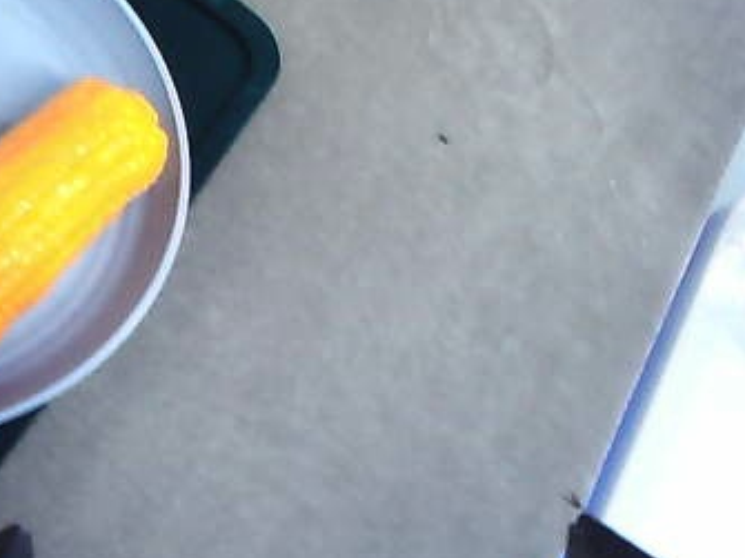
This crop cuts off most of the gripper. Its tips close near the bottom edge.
Seen from the wrist camera, the corn is offset from the fingertips by 95 mm to the left.
The remaining forward travel before the fingers are even with the corn is 200 mm.
